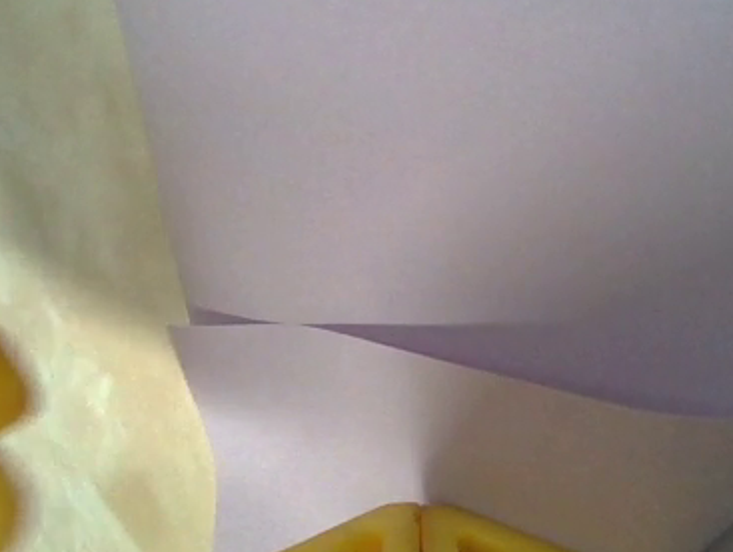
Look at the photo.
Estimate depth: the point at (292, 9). ~0.089 m
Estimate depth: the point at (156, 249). ~0.126 m
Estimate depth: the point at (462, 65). ~0.074 m
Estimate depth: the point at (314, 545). ~0.081 m
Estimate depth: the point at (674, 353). ~0.066 m
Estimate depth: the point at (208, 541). ~0.139 m
